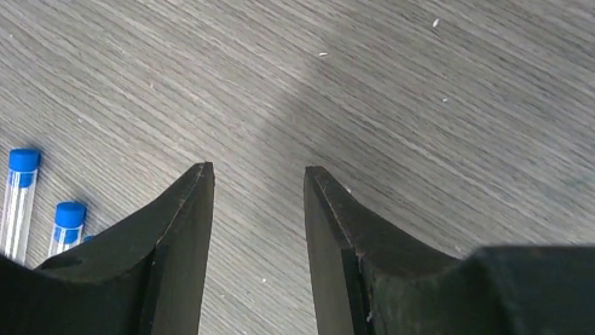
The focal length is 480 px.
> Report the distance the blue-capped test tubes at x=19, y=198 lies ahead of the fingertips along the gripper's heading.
36 millimeters
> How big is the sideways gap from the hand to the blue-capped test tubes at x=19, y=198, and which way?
Left 117 millimeters
